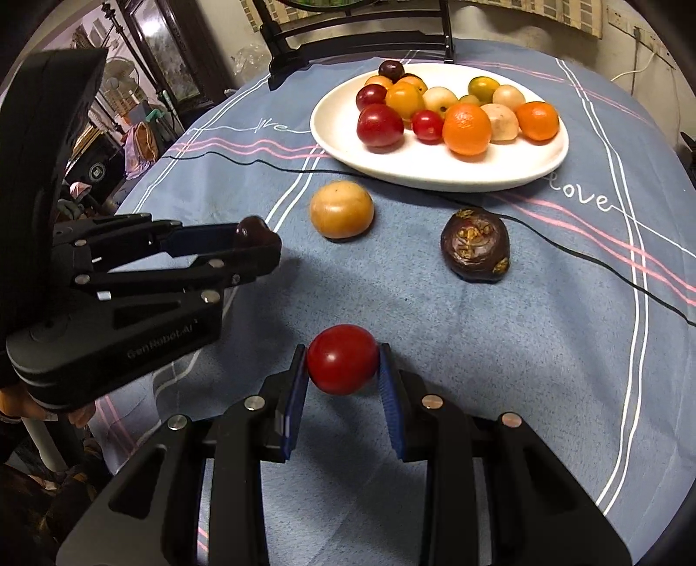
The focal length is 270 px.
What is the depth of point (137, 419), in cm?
15.7
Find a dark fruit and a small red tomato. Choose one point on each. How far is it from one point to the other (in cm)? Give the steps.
Dark fruit: at (380, 126), depth ≈ 18.9 cm
Small red tomato: at (344, 354), depth ≈ 10.2 cm
Offset across the image ≈ 15.8 cm
Depth offset = 18.9 - 10.2 = 8.7 cm
Straight-line distance = sqrt(offset across the image^2 + depth offset^2) = sqrt(15.8^2 + 8.7^2) = 18.0 cm
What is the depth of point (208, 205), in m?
0.26
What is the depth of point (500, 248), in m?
0.13
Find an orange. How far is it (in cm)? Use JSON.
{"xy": [467, 130], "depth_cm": 16.2}
